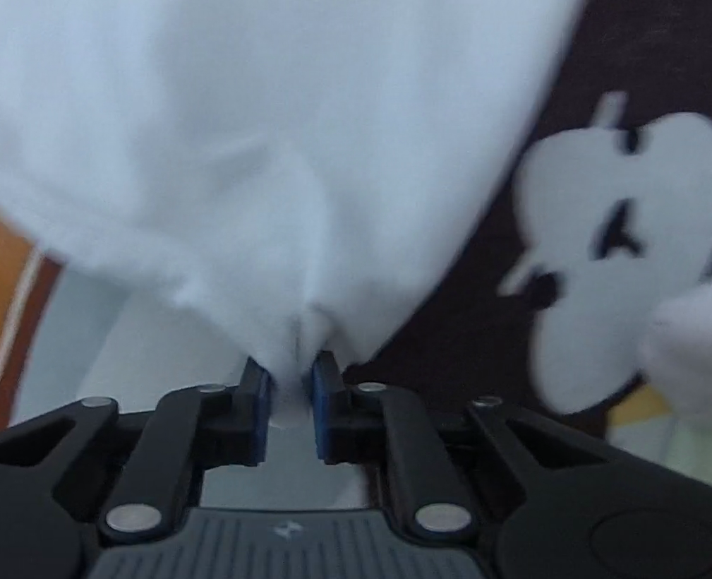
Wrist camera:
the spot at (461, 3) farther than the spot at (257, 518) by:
0.098 m
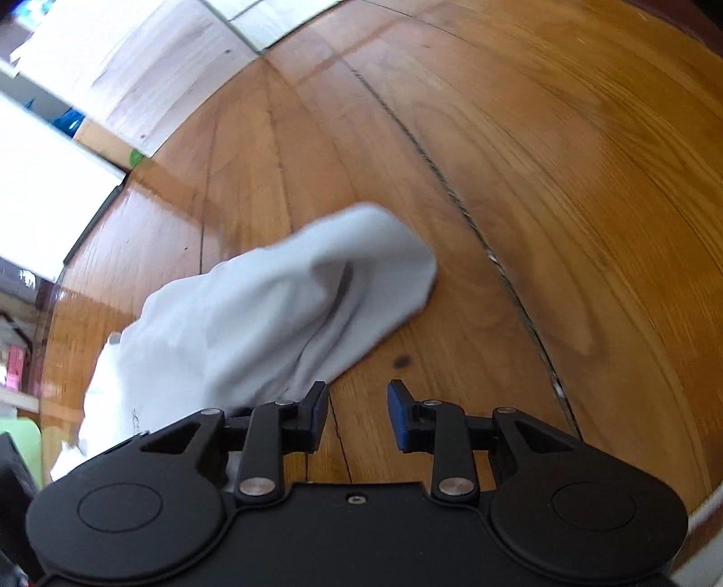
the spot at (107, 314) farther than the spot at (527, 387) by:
0.401 m
